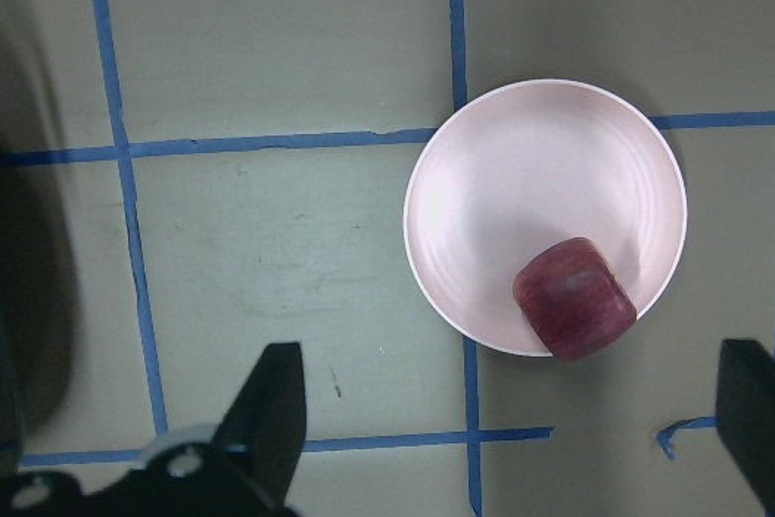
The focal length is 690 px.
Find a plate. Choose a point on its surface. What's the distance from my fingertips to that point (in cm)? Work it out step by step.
Where the fingertips would meet: pixel (509, 357), depth ≈ 15.9 cm
Plate: pixel (547, 162), depth ≈ 48.9 cm
Forward = object depth − fingertip depth = 48.9 − 15.9 = 33.0 cm
Right of the fingertips ≈ 5.0 cm
Down from the fingertips ≈ -5.8 cm
Straight-line distance = √(forward² + right² + down²) = √(33.0² + 5.0² + (-5.8)²) = 33.9 cm
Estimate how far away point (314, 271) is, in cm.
50.3
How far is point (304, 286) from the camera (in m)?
0.506
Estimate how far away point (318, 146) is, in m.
0.485
